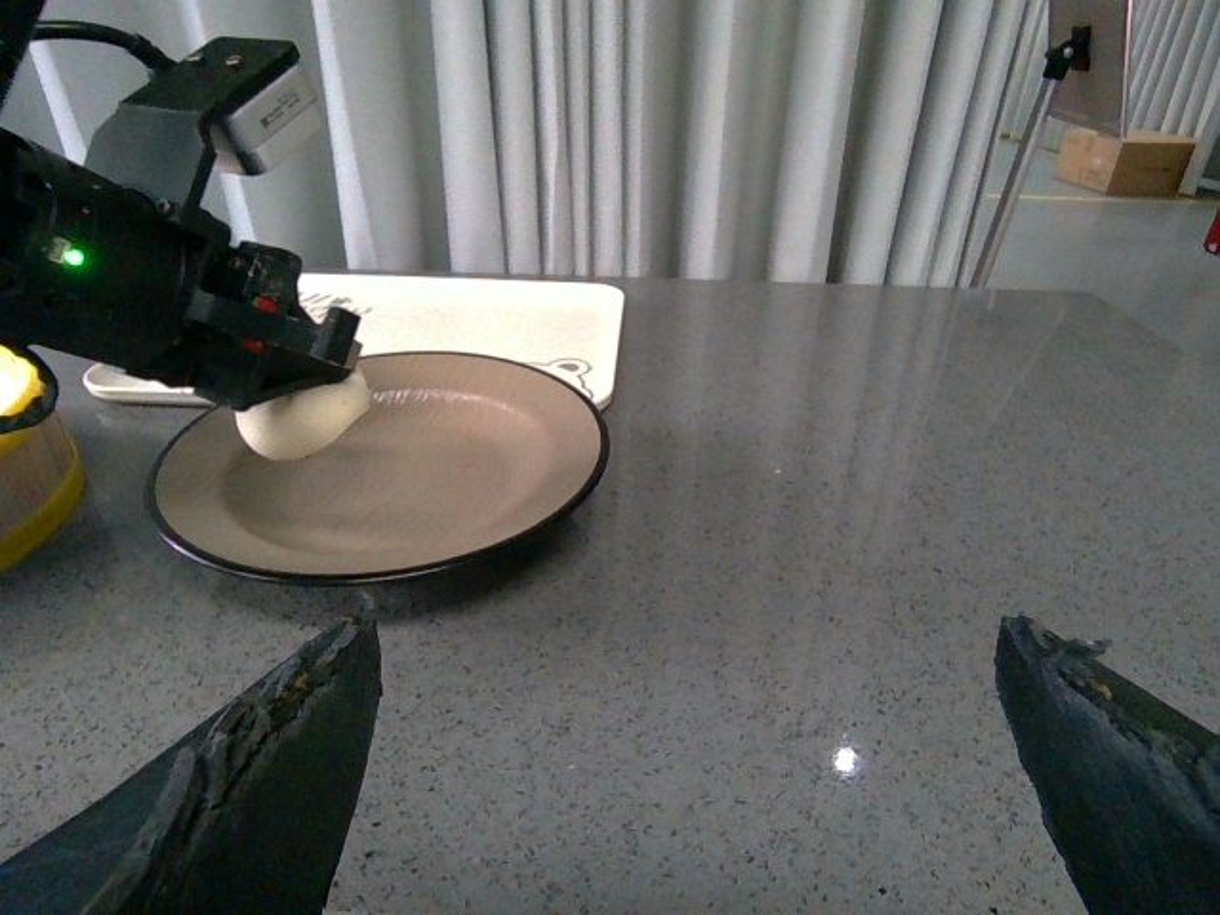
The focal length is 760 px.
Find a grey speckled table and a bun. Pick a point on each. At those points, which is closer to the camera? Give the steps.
Grey speckled table: pixel (858, 494), depth ≈ 44.4 cm
Bun: pixel (300, 420), depth ≈ 35.2 cm
Compare the depths: 35.2 < 44.4
Closer: bun
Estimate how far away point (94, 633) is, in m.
0.335
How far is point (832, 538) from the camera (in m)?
0.405
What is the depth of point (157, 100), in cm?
28.1
